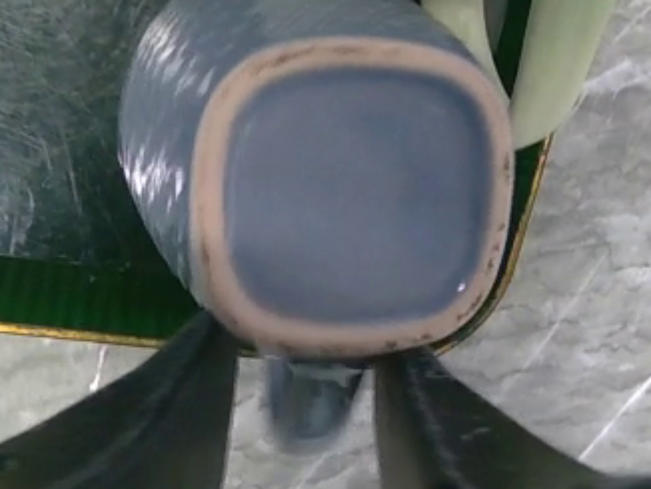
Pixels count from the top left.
Query: From the camera, how far is the spot at column 472, row 354? Reply in plain English.
Result: About 0.224 metres.
Query: What's the length of the vector from the spot at column 476, row 428 to the spot at column 390, row 160? Reply in plain English.
Result: 0.034 metres
Query: camera to the spot at column 476, row 428 distance pls
Reply in plain English.
Result: 0.089 metres or so.
Query: Depth to the spot at column 392, row 62, please. Reply in plain English.
Result: That's 0.097 metres.
